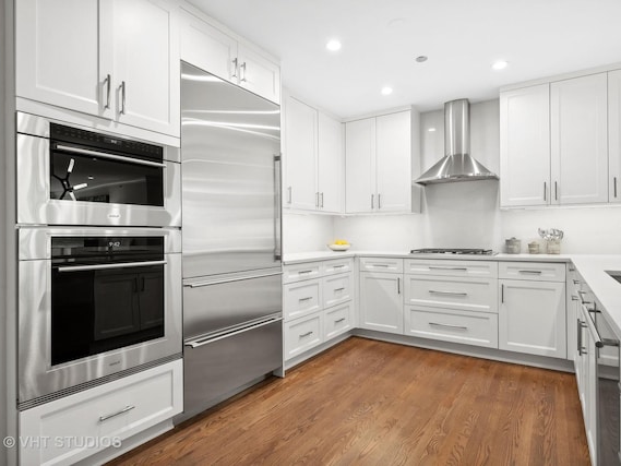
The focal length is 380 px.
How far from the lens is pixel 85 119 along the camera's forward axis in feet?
5.78

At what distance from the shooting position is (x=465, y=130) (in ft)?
12.6

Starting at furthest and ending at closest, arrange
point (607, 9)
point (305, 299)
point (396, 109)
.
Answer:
point (396, 109)
point (305, 299)
point (607, 9)

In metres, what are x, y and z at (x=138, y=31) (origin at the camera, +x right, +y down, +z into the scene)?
(-0.90, -1.05, 1.97)

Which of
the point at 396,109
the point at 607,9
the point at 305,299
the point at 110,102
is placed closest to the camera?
the point at 110,102

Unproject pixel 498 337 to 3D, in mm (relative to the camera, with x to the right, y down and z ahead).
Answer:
(1649, 920, 3291)

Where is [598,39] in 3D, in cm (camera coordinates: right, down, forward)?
(207, -139, 269)

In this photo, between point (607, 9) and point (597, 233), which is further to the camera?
point (597, 233)

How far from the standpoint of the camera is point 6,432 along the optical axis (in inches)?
62.5

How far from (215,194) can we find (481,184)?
2870mm

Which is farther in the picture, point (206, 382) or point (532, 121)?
point (532, 121)

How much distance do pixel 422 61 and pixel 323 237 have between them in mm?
2317

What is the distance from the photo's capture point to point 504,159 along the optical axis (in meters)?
3.52

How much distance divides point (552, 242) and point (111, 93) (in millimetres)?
3666

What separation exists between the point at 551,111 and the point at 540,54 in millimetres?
616

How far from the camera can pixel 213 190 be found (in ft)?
7.75

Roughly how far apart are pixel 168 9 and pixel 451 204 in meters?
3.22

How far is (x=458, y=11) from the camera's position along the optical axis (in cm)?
234

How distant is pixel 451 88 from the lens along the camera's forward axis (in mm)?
3606

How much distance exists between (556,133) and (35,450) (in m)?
4.10

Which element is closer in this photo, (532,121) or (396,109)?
(532,121)

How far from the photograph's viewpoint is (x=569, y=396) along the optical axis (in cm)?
256

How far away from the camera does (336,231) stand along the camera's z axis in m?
4.90
